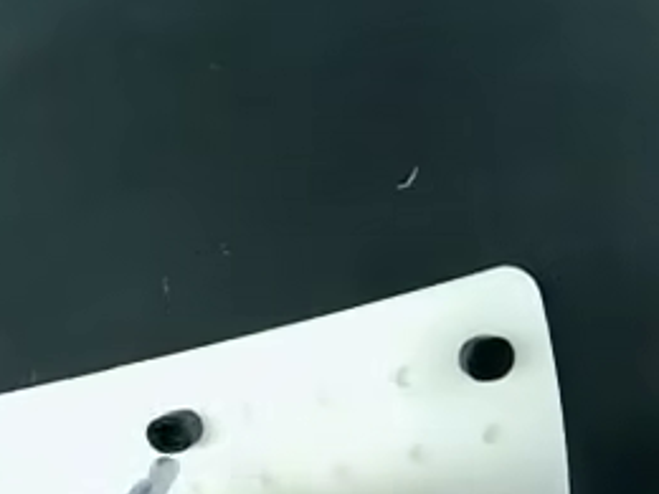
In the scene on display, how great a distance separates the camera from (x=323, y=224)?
14.5 centimetres

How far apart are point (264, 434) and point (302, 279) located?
0.138 feet

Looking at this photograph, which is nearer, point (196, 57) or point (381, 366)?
point (381, 366)

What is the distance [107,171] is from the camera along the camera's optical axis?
15.2 centimetres

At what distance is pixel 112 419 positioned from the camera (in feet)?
0.439

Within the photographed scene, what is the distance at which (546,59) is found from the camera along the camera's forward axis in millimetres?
147

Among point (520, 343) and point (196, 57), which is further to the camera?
point (196, 57)

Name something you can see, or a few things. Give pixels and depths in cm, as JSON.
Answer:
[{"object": "board", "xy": [353, 431], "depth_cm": 13.0}]

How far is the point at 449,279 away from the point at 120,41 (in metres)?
0.125

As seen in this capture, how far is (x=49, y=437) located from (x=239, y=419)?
0.060 m

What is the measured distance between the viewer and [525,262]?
0.140 metres

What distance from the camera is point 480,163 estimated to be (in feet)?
0.473

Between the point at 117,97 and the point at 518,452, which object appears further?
the point at 117,97

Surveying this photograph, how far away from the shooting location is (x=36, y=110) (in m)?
0.157

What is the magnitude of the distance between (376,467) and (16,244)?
0.130 meters

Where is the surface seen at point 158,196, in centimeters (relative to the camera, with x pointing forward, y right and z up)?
(14.9, -4.9, 1.5)

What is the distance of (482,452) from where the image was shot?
0.127m

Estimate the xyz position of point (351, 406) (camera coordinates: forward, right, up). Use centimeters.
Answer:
(13.1, 0.7, -3.9)
